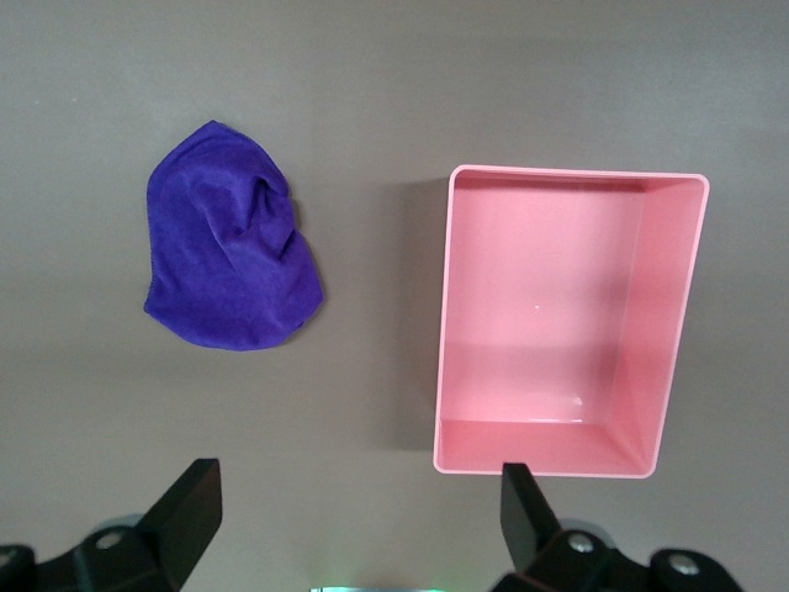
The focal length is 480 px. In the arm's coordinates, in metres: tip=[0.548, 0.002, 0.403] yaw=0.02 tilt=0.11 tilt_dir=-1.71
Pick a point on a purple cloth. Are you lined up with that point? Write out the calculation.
Purple cloth: pixel (231, 257)
Spot straight below the gripper: (390, 272)
Offset right in the image ~ -0.179 m
Offset up in the image ~ 0.024 m
Image right, in the arm's axes = (cos(yaw), sin(yaw)) = (cos(0.02), sin(0.02)) = (1.000, 0.020)
Image up, in the arm's axes = (-sin(yaw), cos(yaw)) = (-0.020, 1.000)
Move = offset right * image right + offset up * image up = -0.179 * (1.000, 0.020) + 0.024 * (-0.020, 1.000) = (-0.179, 0.020) m
Goal = tip + move = (0.548, 0.002) + (-0.179, 0.020) = (0.369, 0.022) m
Length of the move = sqrt((-0.179)**2 + 0.020**2) = 0.180 m
Lined up (within 0.02 m)? 0.180 >= 0.02, so no
